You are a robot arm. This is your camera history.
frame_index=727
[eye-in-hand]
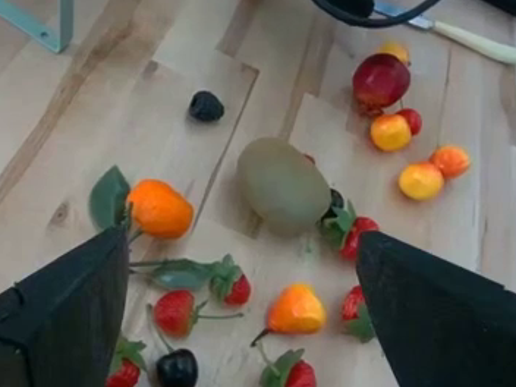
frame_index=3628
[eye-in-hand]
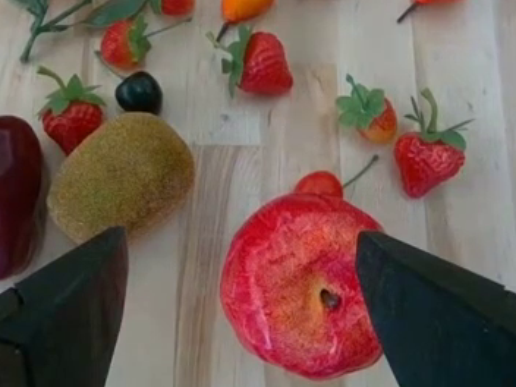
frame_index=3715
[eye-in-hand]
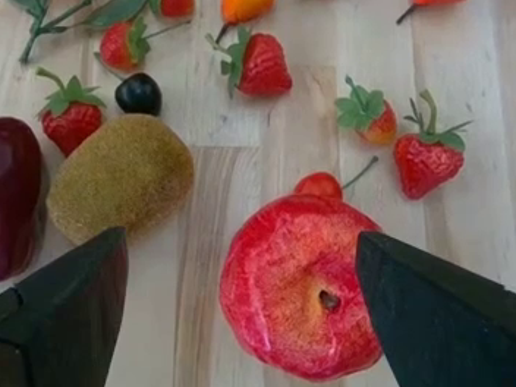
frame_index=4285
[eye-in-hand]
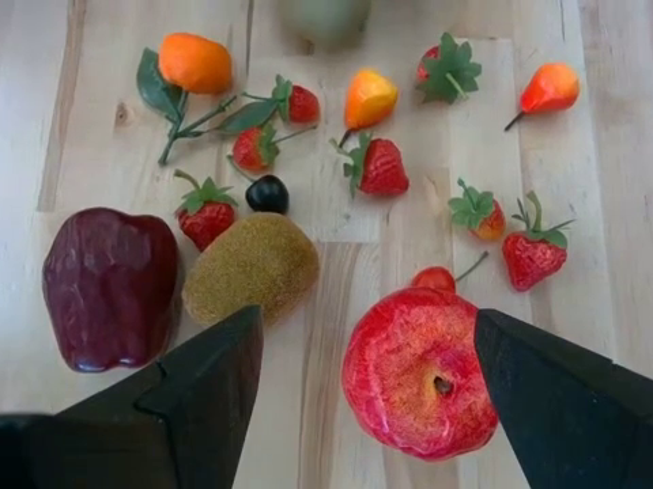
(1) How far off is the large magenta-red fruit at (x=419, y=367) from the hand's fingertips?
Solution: Approximately 8.5 cm
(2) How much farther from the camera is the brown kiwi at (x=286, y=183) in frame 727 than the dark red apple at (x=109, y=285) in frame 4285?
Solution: 11.1 cm
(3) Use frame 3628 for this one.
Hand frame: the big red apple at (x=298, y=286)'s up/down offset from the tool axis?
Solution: 5.1 cm down
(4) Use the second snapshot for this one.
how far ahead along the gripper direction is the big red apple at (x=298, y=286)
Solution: Approximately 6.0 cm
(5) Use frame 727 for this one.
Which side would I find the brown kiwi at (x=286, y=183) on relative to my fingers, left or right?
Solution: Right
